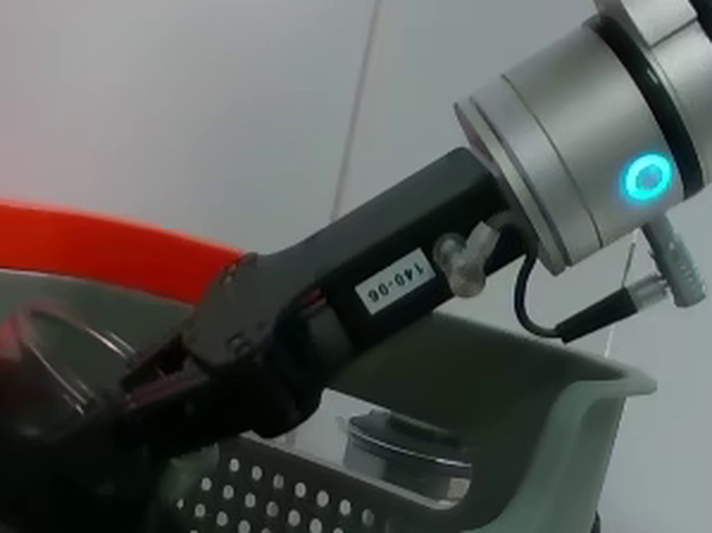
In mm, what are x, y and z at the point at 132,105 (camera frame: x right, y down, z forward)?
(-90, -64, 597)

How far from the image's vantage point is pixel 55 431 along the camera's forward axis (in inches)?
16.65

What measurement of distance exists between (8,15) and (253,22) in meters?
0.13

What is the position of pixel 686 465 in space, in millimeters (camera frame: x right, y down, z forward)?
(227, 137, 981)

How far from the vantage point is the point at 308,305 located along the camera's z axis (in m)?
0.42

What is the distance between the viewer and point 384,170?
0.74m

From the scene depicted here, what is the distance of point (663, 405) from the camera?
99.8cm

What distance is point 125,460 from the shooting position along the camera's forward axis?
1.410 ft

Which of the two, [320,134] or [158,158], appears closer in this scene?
[158,158]

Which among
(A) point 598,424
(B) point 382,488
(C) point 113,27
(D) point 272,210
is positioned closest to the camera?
(A) point 598,424

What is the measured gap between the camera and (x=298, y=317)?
42.3cm

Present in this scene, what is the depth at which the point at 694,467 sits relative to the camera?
976mm

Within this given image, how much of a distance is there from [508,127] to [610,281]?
0.63 metres

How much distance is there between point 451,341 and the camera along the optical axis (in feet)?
1.55

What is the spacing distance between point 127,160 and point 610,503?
1.769 ft

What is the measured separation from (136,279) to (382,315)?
14.8cm

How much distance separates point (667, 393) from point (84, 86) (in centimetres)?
55.4

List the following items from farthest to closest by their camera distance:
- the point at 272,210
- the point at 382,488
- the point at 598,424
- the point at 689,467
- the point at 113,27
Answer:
1. the point at 689,467
2. the point at 272,210
3. the point at 113,27
4. the point at 382,488
5. the point at 598,424

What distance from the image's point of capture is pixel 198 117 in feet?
2.06

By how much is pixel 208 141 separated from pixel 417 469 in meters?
0.17

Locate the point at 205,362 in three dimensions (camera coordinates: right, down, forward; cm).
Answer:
(-4.3, 2.8, 42.0)

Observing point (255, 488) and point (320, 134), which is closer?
point (255, 488)
